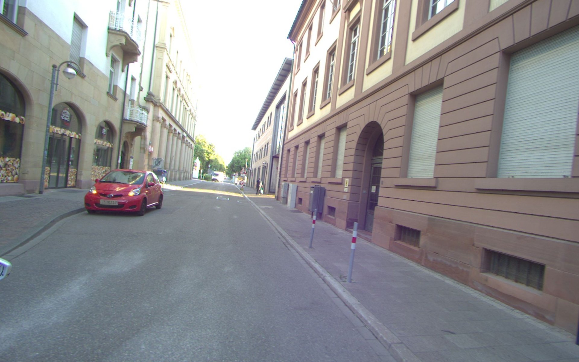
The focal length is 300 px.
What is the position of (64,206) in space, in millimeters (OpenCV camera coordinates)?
(-7005, 528, 9228)

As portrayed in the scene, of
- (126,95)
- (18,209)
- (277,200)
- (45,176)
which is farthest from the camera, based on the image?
(277,200)

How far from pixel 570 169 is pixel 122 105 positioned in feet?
69.0

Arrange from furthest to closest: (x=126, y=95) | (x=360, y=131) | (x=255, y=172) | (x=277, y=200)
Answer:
(x=255, y=172), (x=277, y=200), (x=126, y=95), (x=360, y=131)

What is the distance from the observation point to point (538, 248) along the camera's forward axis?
4.24 meters

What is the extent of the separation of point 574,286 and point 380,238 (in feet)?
15.7

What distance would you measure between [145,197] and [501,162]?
9.50 metres

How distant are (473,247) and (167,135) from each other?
35084mm

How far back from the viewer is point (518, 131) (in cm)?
499

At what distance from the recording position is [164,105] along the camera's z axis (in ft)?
99.2

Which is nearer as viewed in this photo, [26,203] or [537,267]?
[537,267]

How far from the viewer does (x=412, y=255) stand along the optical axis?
6.95m

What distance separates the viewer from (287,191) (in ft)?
70.7

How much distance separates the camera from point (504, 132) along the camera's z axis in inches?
207

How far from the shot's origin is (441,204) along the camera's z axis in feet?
20.6

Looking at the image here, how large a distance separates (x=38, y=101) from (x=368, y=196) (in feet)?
40.5

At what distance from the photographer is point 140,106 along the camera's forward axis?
23.5 m

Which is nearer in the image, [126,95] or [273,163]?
[126,95]

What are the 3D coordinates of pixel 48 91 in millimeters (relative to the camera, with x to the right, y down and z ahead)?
(-9085, -3516, 11164)

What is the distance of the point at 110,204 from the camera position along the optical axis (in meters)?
8.78

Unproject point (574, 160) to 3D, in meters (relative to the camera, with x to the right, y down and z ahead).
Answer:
(3.95, -0.39, 4.14)

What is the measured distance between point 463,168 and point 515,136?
3.22ft
